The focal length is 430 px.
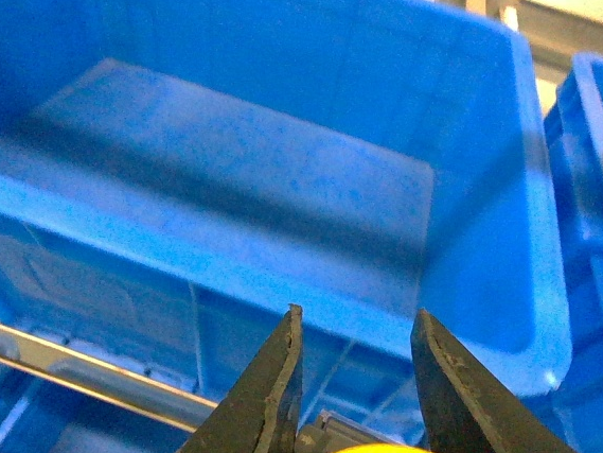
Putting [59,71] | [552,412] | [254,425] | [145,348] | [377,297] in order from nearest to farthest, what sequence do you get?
[254,425] < [552,412] < [145,348] < [377,297] < [59,71]

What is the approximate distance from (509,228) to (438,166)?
23.7 centimetres

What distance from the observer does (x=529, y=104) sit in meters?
0.281

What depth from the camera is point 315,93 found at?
1.467 feet

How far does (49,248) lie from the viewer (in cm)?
18.5

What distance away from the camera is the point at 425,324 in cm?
9.0

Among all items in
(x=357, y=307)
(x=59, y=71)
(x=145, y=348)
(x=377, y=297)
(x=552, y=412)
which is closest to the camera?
(x=357, y=307)

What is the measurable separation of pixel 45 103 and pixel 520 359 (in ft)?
1.552

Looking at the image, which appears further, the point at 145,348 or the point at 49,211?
the point at 145,348

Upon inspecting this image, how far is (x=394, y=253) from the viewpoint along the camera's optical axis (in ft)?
1.265

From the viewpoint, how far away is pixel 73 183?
384 mm

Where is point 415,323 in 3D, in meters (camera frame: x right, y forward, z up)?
(0.026, 0.097, -0.022)

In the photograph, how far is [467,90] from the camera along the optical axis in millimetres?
388

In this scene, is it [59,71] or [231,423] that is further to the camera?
[59,71]

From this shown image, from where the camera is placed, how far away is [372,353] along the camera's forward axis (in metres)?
0.163

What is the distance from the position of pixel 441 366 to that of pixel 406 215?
0.348 meters

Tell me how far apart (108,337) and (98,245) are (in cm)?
13.1

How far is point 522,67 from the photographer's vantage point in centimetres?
31.2

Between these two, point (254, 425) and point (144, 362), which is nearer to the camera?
point (254, 425)

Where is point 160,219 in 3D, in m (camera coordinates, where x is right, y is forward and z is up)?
(-0.122, 0.373, 0.006)

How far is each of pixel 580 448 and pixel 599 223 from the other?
4.67 inches

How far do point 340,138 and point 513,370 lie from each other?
356 millimetres

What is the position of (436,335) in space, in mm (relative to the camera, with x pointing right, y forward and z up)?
(28, 86, -22)
